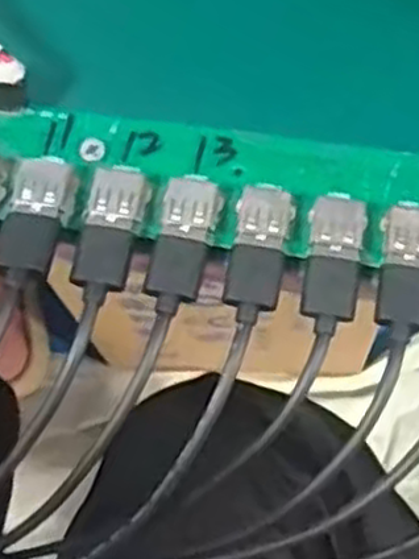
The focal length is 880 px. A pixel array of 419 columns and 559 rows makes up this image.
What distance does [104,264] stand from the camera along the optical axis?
0.232 metres

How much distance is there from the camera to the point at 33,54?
26.6 centimetres

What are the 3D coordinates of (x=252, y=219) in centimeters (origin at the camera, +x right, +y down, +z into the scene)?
(1.2, -1.6, 23.5)

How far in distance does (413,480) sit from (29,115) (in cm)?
72.8

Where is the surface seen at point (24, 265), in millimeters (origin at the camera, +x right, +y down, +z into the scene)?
(-46, -4, 228)

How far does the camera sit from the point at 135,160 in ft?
0.815

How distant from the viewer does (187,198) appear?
237mm

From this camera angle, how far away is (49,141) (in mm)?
251

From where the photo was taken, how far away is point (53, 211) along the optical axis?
23.9cm

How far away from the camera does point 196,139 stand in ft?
0.822

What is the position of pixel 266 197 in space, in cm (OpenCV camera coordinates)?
(1.5, -2.2, 23.6)

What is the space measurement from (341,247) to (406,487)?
2.328 feet

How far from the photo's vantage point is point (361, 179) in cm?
24.4

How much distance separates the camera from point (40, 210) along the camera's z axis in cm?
23.7
